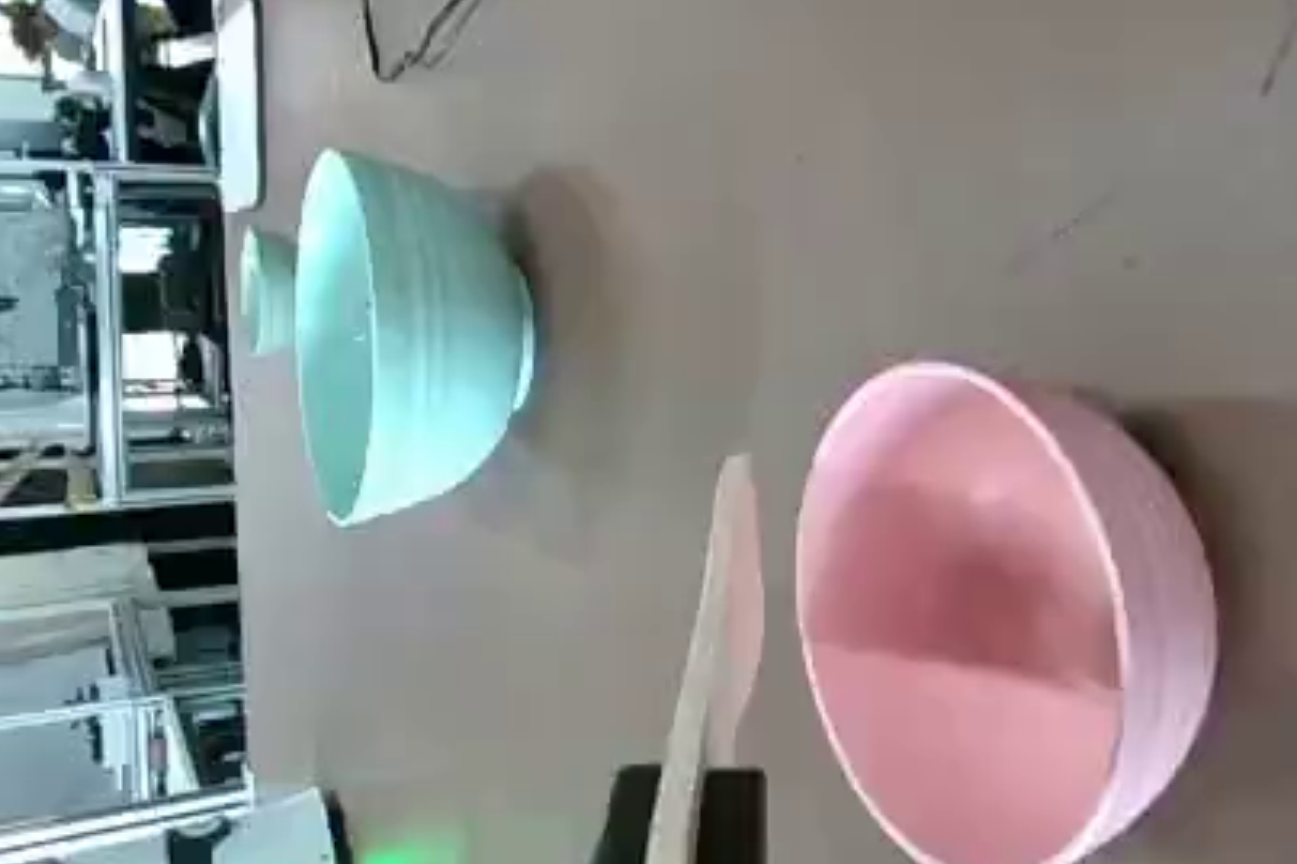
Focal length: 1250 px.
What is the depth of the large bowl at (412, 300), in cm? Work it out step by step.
Real span ≈ 16.5 cm
Opposite edges: (415, 175), (415, 502)
Apparent span = 502 − 175 = 327 px
Depth = focal length × real span / apparent span = 1250 × 16.5 / 327 = 63.1 cm
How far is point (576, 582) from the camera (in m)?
0.632
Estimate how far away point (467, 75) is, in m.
0.759
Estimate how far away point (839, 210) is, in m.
0.414
